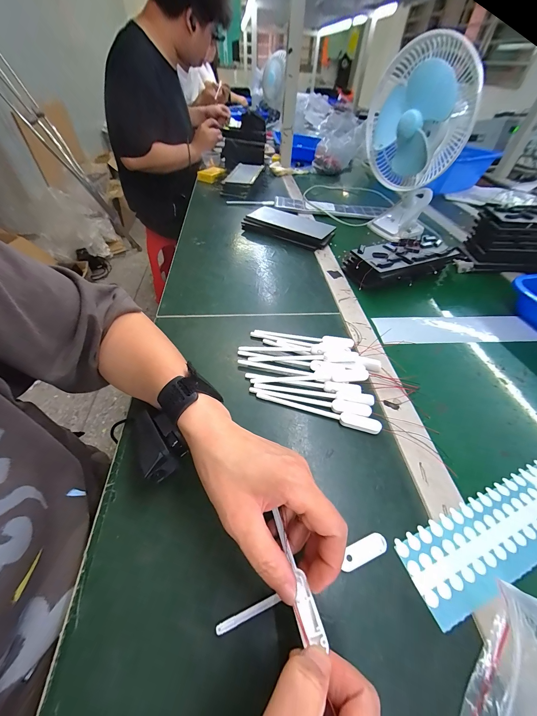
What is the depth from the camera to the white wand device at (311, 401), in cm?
30.8
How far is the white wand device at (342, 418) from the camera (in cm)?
30.2
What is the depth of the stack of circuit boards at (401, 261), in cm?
50.6
